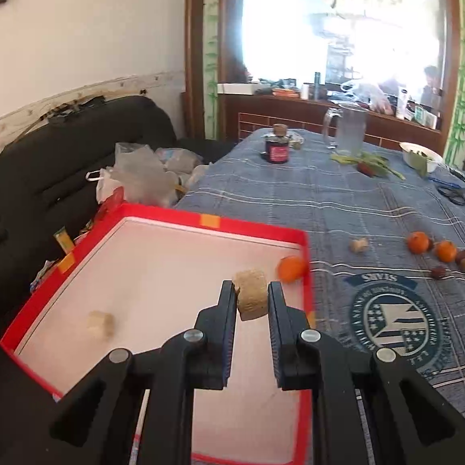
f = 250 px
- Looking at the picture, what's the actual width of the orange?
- About 34 mm, judging by the image.
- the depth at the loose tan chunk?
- Estimated at 309 mm.
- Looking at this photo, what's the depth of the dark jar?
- 551 mm.
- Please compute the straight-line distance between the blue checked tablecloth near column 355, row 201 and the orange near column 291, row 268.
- They're about 248 mm apart.
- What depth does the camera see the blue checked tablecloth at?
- 431 mm.
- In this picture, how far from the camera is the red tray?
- Somewhere near 320 mm.
